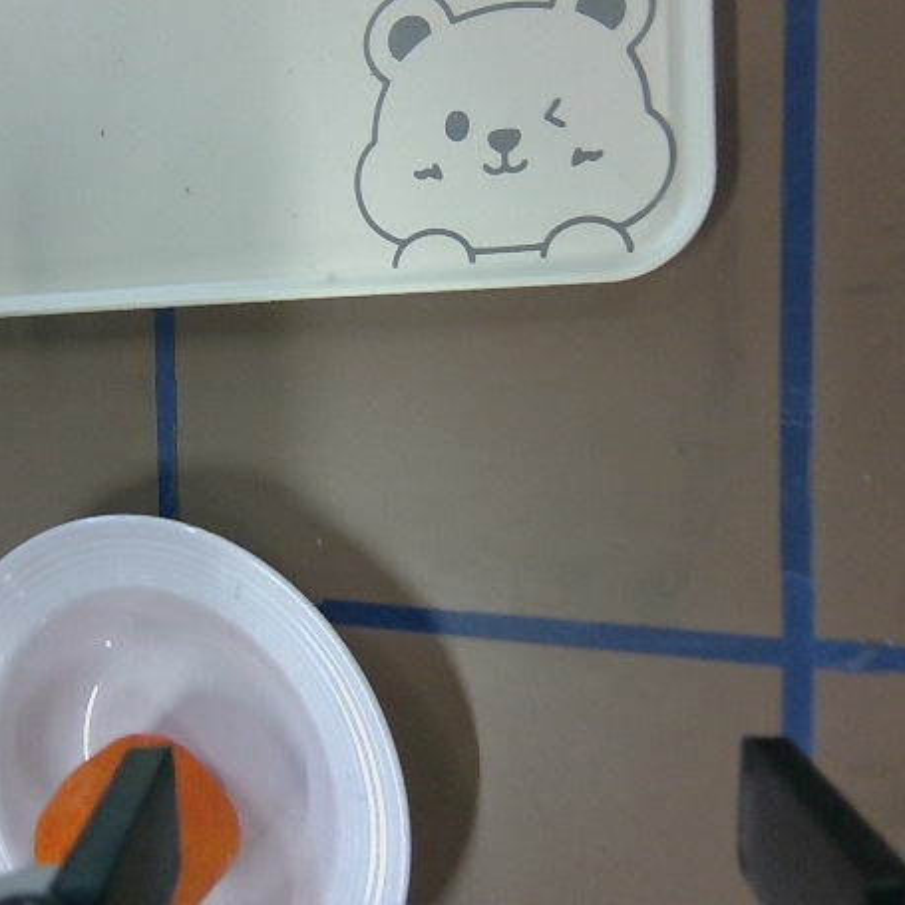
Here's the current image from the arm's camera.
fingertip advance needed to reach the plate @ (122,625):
9in
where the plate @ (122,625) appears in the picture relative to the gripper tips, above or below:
above
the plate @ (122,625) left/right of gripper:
left
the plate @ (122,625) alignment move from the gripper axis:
left 5in, down 2in
